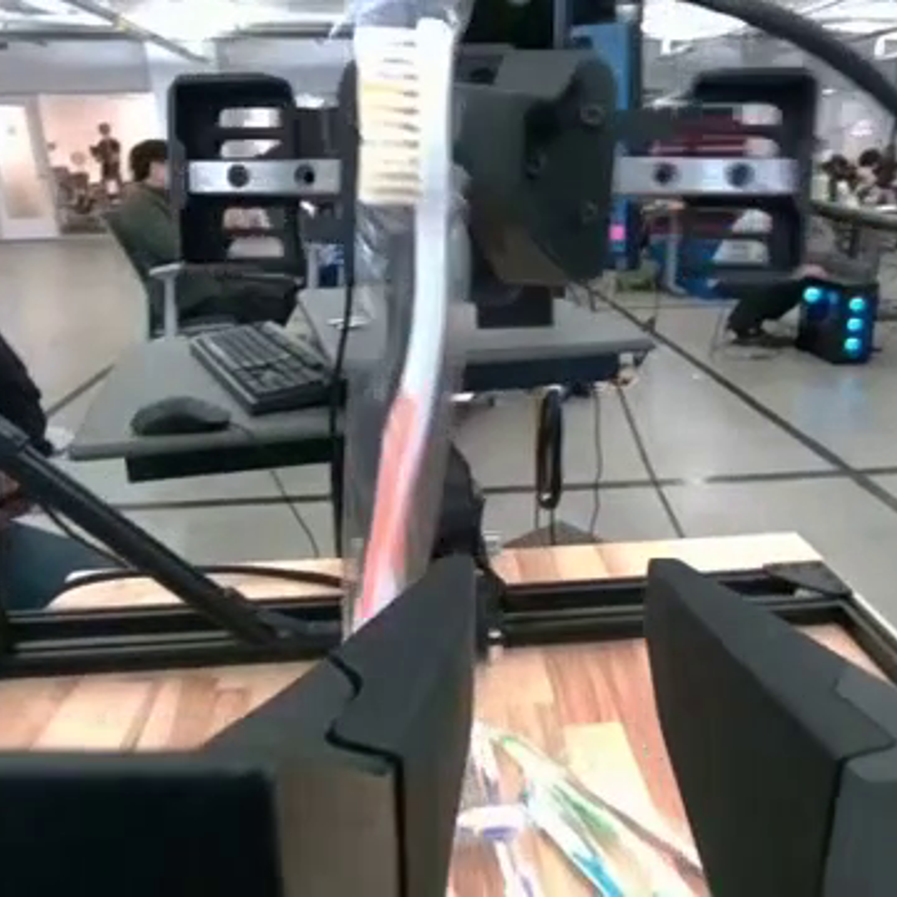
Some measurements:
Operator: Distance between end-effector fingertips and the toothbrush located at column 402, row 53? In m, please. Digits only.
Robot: 0.096
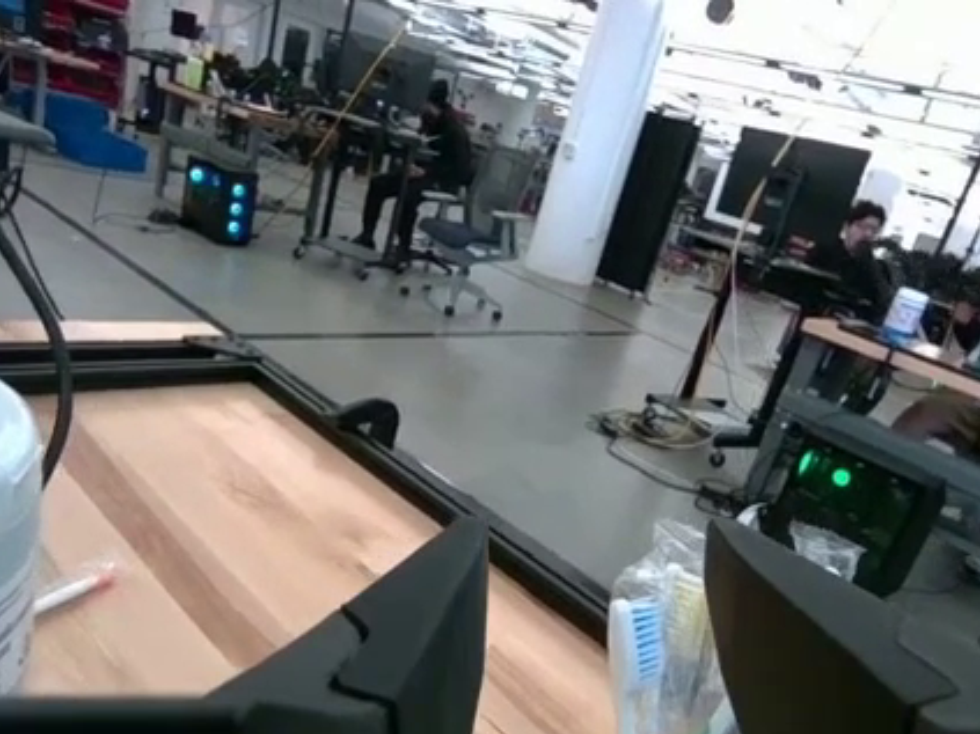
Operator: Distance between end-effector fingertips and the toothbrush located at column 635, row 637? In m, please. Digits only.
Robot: 0.138
